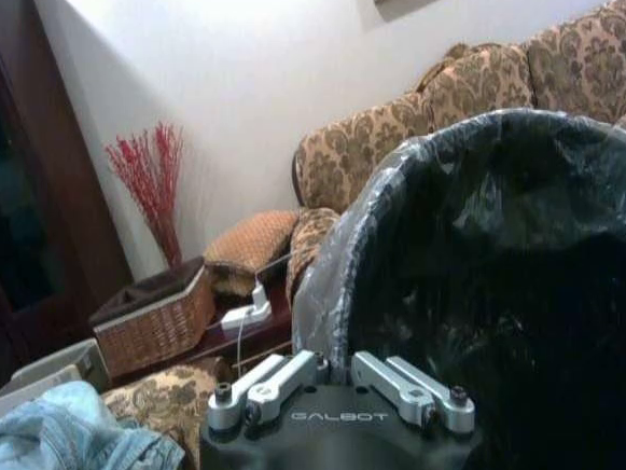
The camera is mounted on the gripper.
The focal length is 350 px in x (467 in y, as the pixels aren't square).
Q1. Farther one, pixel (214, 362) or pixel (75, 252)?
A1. Pixel (75, 252) is more distant.

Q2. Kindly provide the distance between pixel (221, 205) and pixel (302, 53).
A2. I get 0.82 m.

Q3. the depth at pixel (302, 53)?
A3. 2.00 m.

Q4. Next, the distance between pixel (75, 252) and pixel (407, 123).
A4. They're about 1.75 m apart.

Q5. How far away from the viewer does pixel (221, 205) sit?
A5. The camera is 2.11 m from pixel (221, 205).

